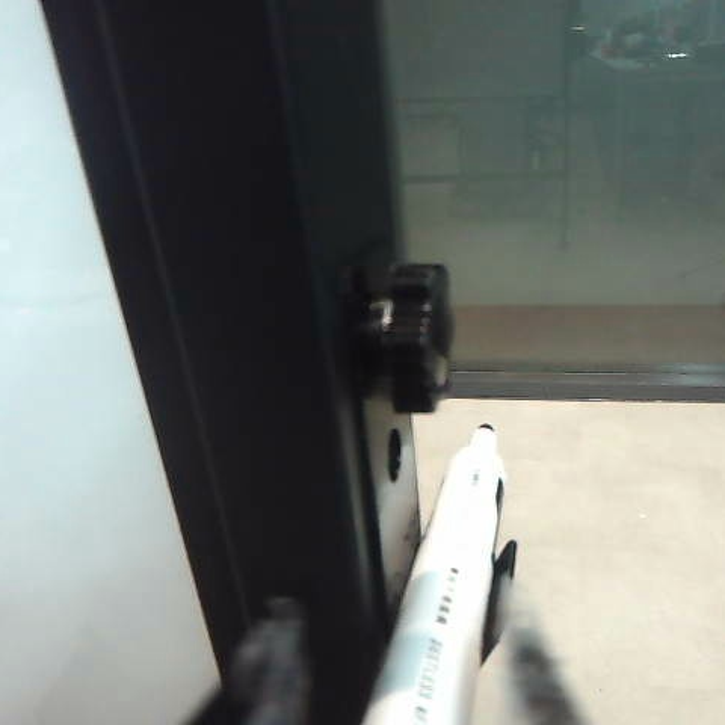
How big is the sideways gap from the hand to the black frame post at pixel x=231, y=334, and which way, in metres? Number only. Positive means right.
-0.020
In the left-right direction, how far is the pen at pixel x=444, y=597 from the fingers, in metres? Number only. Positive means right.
+0.005
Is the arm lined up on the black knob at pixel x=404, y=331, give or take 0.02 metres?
No
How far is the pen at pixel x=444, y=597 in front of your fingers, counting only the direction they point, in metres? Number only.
0.012
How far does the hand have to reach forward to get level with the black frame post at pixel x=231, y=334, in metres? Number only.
0.012
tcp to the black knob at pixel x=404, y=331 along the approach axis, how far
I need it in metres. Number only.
0.020
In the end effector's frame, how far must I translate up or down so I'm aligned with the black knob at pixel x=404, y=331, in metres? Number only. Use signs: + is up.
+0.036
